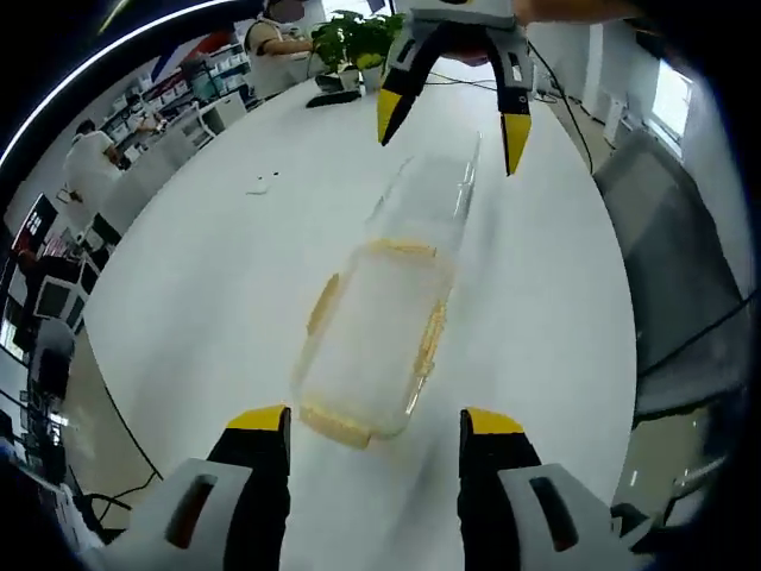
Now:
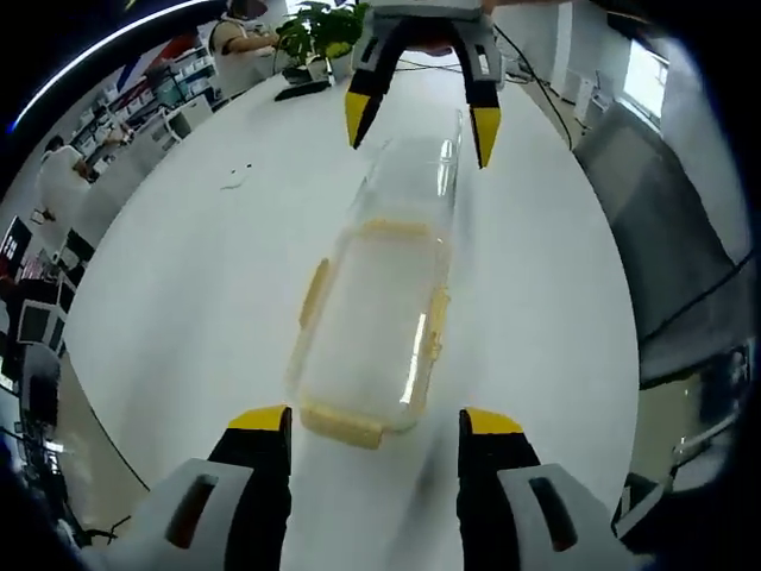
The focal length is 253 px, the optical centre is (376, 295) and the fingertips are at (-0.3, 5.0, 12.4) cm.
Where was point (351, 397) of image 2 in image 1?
[347, 402]
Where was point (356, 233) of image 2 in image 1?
[367, 252]
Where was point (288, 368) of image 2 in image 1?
[294, 368]
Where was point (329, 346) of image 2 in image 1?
[333, 353]
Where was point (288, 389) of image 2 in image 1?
[292, 385]
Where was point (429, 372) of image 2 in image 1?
[419, 387]
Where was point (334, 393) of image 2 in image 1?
[333, 397]
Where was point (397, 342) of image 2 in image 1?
[395, 354]
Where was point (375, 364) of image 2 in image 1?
[372, 373]
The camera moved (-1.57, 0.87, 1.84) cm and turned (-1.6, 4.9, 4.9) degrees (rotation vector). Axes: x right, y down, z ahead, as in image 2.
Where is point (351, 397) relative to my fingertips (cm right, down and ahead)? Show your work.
In image 1: (347, 402)
Lens distortion: small
Without the rotation = (347, 402) rotated by (1.6, -4.9, -4.9) degrees = (334, 398)
Parallax in x = 334 - 351 = -17 px
Pixels from centre = 334 - 376 = -42 px
Depth = (focal length * move right - pixels from centre * move ahead) / parallax = (253 * (-1.57) - (-42) * 1.84) / (-17) = (-397.21 - (-77.28)) / (-17) = -319.93 / (-17) = 18.8 cm
Right of the camera ≈ -2.0 cm
Down from the camera ≈ 8.1 cm
Offset = (right, down, depth) - fingertips = (-2.0, 8.1, 18.8) - (-0.3, 5.0, 12.4) = (-1.7, 3.1, 6.4) cm
Would the fingertips close on that exact spot? no
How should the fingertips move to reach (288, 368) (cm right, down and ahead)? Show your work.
In image 1: (294, 368)
Lens distortion: small
Without the rotation = (294, 368) rotated by (1.6, -4.9, -4.9) degrees = (277, 370)
Parallax in x = 277 - 288 = -11 px
Pixels from centre = 277 - 376 = -99 px
Depth = (focal length * move right - pixels from centre * move ahead) / parallax = (253 * (-1.57) - (-99) * 1.84) / (-11) = (-397.21 - (-182.16)) / (-11) = -215.05 / (-11) = 19.6 cm
Right of the camera ≈ -7.3 cm
Down from the camera ≈ 6.1 cm
Offset = (right, down, depth) - fingertips = (-7.3, 6.1, 19.6) - (-0.3, 5.0, 12.4) = (-7.0, 1.1, 7.2) cm
Would the fingertips close on that exact spot? no
